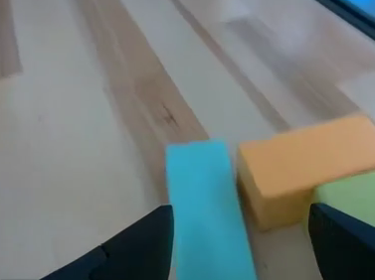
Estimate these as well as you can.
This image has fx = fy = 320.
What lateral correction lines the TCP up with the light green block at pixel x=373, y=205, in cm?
4.8 centimetres right

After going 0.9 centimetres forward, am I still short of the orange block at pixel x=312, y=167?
yes

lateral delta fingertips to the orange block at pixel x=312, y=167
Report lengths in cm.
3.0 centimetres right

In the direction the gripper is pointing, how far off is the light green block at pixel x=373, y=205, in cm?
about 0.7 centimetres

